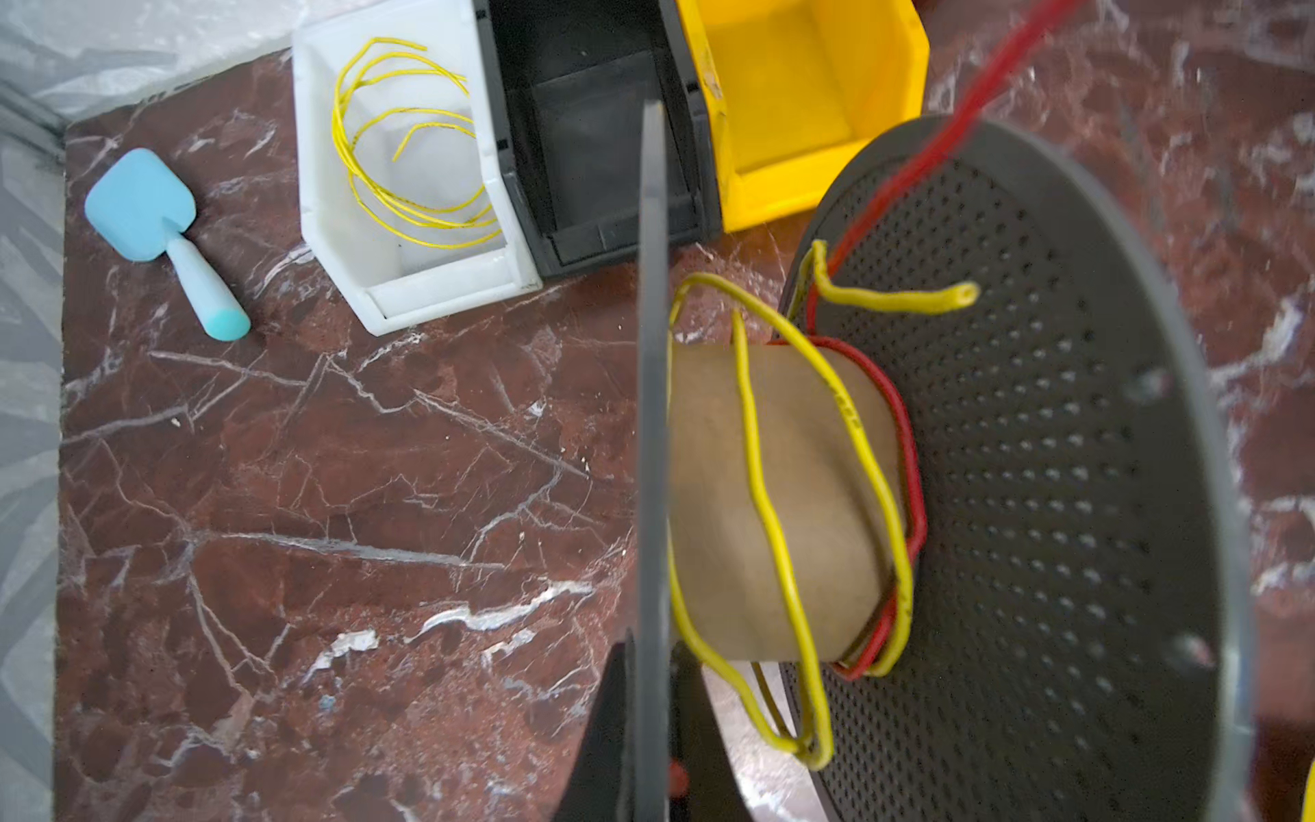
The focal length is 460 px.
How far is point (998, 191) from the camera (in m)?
0.085
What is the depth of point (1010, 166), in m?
0.082
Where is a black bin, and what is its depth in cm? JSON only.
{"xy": [577, 58], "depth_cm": 34.9}
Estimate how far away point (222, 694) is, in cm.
30.6
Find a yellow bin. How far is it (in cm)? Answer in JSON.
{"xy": [810, 70], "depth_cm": 33.8}
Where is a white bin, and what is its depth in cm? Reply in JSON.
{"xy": [404, 283], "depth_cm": 29.5}
